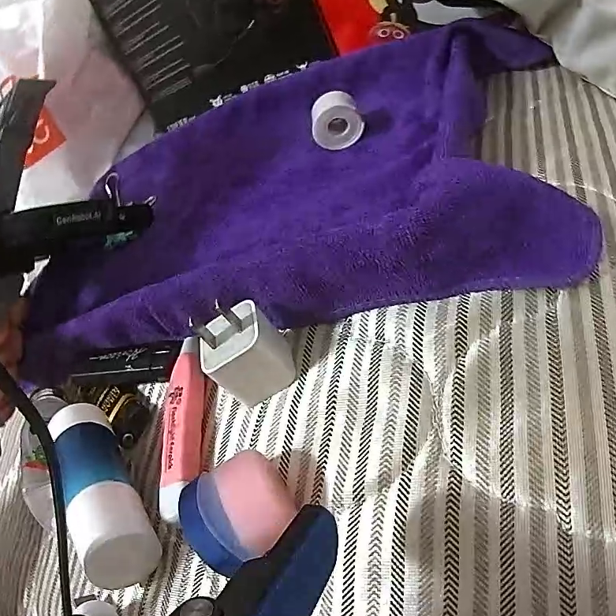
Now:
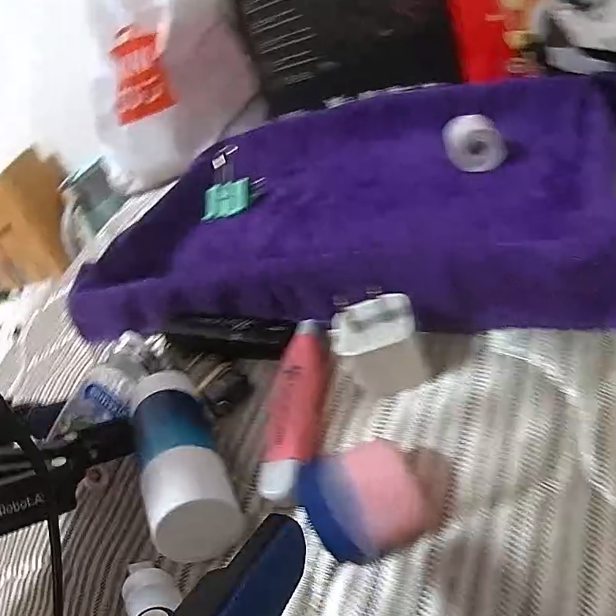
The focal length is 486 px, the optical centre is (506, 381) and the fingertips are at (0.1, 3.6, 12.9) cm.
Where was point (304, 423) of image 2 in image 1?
[187, 444]
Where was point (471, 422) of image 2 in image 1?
[334, 416]
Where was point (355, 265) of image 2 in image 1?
[215, 279]
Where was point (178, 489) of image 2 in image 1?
[100, 524]
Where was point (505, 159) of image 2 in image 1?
[363, 132]
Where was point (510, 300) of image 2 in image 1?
[361, 282]
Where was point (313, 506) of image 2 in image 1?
[192, 527]
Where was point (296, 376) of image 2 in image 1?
[178, 398]
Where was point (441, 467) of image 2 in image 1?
[309, 467]
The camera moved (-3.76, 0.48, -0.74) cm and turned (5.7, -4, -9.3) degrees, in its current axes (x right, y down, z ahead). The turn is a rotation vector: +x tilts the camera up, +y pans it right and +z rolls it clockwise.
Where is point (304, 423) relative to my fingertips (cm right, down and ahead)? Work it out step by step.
Match in image 1: (187, 444)
Lens distortion: too large to triangulate
Depth by eye ≈ 16.7 cm
Right of the camera ≈ -7.4 cm
Down from the camera ≈ 1.5 cm
From the fingertips = (right, down, depth) - fingertips = (-7.4, 1.5, 16.7) - (0.1, 3.6, 12.9) = (-7.5, -2.1, 3.8) cm
Would the fingertips close on that exact spot? no
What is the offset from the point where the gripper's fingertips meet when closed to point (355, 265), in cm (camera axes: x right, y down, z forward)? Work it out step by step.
Match in image 1: (215, 279)
Lens distortion: too large to triangulate
Depth by eye ≈ 17.8 cm
Right of the camera ≈ -5.9 cm
Down from the camera ≈ -4.5 cm
From the fingertips = (right, down, depth) - fingertips = (-5.9, -4.5, 17.8) - (0.1, 3.6, 12.9) = (-6.0, -8.1, 4.9) cm
Would the fingertips close on that exact spot? no
